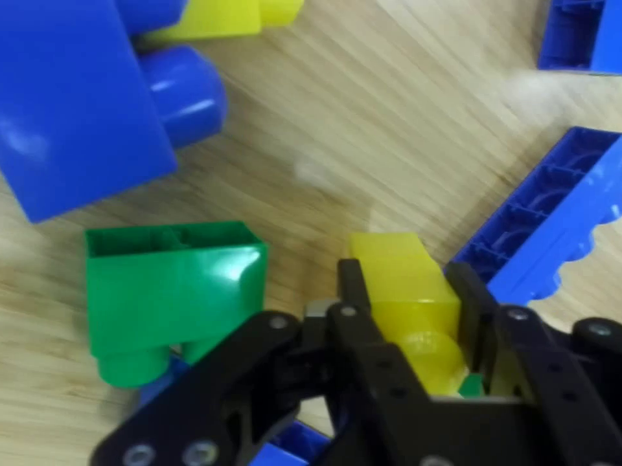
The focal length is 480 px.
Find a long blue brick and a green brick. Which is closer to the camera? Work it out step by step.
Long blue brick: pixel (558, 213), depth: about 25.0 cm
Green brick: pixel (176, 291), depth: about 16.7 cm
Depths: 16.7 < 25.0
Answer: green brick
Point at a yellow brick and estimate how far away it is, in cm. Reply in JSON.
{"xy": [405, 285], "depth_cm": 15.4}
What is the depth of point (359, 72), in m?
0.207
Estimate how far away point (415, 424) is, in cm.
7.8
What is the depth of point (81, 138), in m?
0.114
